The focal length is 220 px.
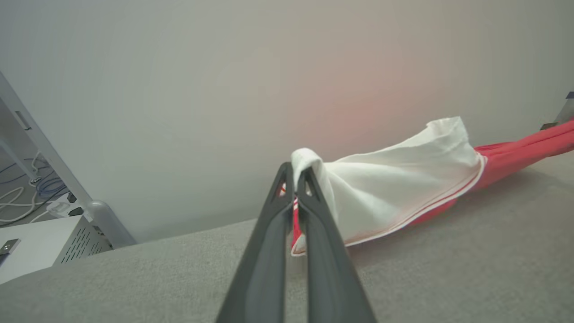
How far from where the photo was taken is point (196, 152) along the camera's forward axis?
0.417 meters

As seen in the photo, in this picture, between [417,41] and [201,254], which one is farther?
[417,41]

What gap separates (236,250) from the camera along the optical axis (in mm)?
227

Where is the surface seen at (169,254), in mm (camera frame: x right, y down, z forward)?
(-124, 106, 226)

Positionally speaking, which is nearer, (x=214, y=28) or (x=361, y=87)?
(x=214, y=28)

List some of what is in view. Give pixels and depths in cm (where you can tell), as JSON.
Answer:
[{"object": "white vented box", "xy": [45, 247]}, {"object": "plain wall", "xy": [179, 89], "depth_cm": 36.2}, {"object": "garment", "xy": [404, 179]}]

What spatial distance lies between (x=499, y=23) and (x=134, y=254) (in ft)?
2.094

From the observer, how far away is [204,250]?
0.752ft

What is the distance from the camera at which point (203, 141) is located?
40.8 cm

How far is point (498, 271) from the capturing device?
18.9cm

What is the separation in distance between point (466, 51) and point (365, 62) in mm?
185

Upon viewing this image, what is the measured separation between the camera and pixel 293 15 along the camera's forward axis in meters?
0.323

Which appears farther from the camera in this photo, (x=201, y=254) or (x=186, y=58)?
(x=186, y=58)

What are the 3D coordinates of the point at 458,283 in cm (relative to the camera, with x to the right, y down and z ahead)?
(14.9, 11.4, 18.4)

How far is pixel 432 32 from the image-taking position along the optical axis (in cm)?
35.0

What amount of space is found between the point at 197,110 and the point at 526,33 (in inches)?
23.95

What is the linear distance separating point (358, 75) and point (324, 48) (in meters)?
0.077

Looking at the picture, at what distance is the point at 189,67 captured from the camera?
1.137 ft
